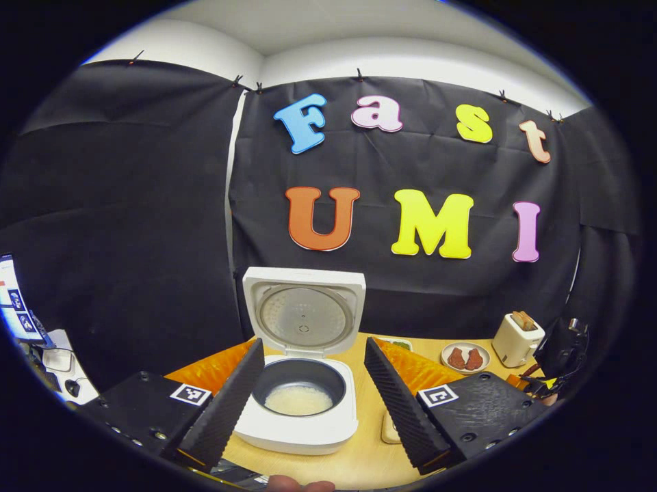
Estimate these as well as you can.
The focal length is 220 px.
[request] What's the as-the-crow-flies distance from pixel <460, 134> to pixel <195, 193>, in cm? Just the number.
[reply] 116
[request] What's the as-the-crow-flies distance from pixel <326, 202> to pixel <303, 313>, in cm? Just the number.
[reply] 60
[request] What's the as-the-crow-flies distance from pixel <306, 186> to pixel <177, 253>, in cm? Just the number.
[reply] 64
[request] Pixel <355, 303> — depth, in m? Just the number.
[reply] 0.39
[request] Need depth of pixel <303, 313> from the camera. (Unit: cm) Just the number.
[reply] 41
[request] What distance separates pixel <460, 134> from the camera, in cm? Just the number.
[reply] 69
